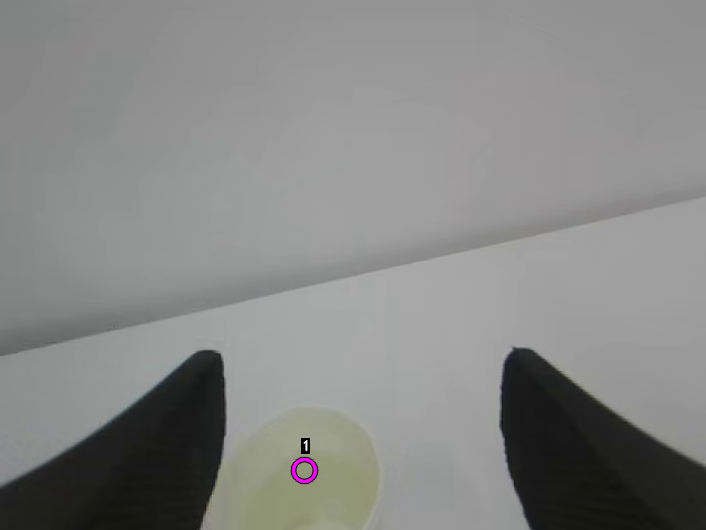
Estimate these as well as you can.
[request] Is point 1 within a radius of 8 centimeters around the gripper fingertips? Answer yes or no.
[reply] no
